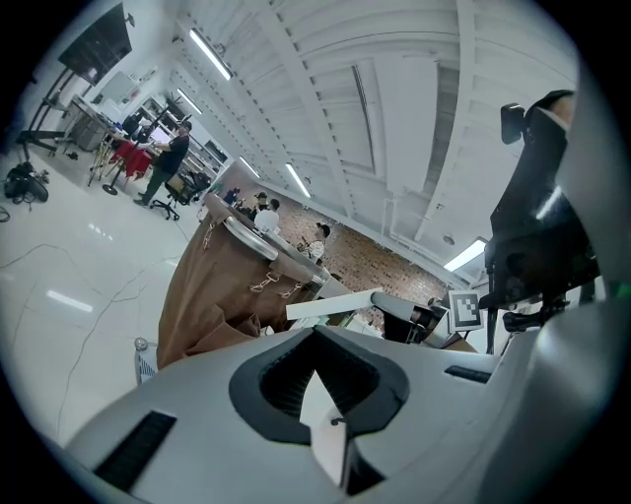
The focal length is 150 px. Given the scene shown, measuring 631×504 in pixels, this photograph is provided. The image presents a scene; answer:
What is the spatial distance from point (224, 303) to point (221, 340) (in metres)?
0.098

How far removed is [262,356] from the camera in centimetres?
6.2

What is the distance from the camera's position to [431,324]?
0.706 ft

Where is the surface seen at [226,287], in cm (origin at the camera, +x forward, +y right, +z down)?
(29.9, -20.4, 8.9)

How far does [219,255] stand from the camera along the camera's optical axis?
0.954 ft

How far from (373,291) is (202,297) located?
383mm

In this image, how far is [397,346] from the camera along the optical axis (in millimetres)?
65

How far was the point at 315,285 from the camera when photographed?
20.21 inches

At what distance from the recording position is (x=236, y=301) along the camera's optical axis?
31.4cm

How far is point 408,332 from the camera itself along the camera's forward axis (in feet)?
0.782

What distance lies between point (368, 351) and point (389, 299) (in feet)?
0.786

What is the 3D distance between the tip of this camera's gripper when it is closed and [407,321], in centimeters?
22.0

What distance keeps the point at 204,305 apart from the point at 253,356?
328 mm

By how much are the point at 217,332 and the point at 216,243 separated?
20.6 cm

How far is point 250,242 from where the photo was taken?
0.288 metres

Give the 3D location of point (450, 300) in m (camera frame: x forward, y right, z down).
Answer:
(0.202, 0.234, 0.092)

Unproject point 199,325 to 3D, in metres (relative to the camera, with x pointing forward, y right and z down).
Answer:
(0.281, -0.284, 0.187)

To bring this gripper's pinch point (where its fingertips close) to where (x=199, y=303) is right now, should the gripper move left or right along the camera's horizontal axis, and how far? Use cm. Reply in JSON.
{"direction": "left", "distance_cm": 28.0}

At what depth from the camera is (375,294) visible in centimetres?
28.8

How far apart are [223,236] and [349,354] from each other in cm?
32.3
